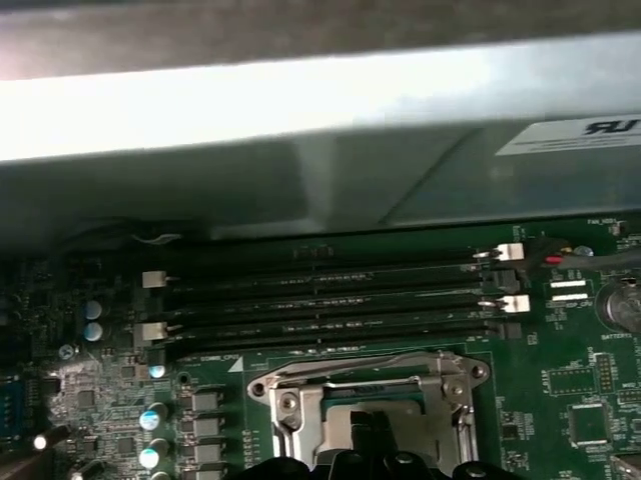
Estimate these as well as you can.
[INFO] the point at x=271, y=425 minus the point at x=279, y=203 depth (m): 0.052
[INFO] nearest to cam (the cover at x=301, y=384|the point at x=150, y=199): point at x=150, y=199
[INFO] the point at x=464, y=215 depth value (m): 0.153
[INFO] the point at x=485, y=423 range from camera (m): 0.167
[INFO] depth reading for the point at x=593, y=407 (m): 0.168
[INFO] real distance the cover at x=301, y=384 to the point at x=150, y=199 (m): 0.101
[INFO] the point at x=430, y=256 depth (from camera) (m): 0.173
[INFO] straight-line distance the point at x=279, y=203 to the point at x=430, y=256 (m): 0.085
